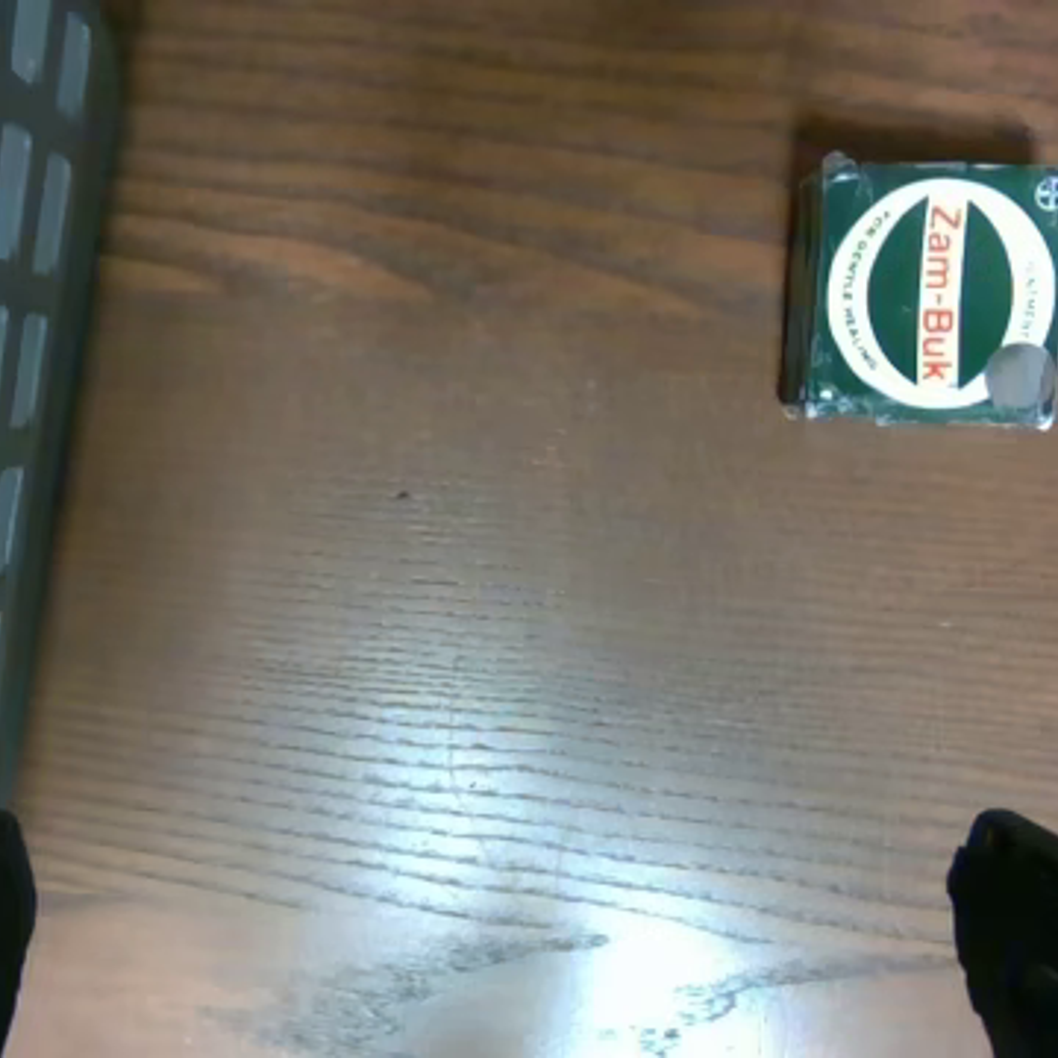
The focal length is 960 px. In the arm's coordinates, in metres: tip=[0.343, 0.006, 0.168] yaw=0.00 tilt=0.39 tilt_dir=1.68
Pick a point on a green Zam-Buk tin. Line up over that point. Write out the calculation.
Green Zam-Buk tin: at (930, 263)
Spot straight below the gripper: (508, 606)
Offset right in the image ≈ 0.102 m
Offset up in the image ≈ 0.091 m
Image right, in the arm's axes = (cos(yaw), sin(yaw)) = (cos(0.00), sin(0.00)) = (1.000, 0.000)
Image up, in the arm's axes = (-sin(yaw), cos(yaw)) = (0.000, 1.000)
Move = offset right × image right + offset up × image up = 0.102 × (1.000, 0.000) + 0.091 × (0.000, 1.000) = (0.102, 0.091) m
Goal = tip + move = (0.343, 0.006) + (0.102, 0.091) = (0.445, 0.097) m
Length of the move = √(0.102² + 0.091²) = 0.137 m
Lined up to begin with (within 0.02 m)? 0.137 ≥ 0.02, so no
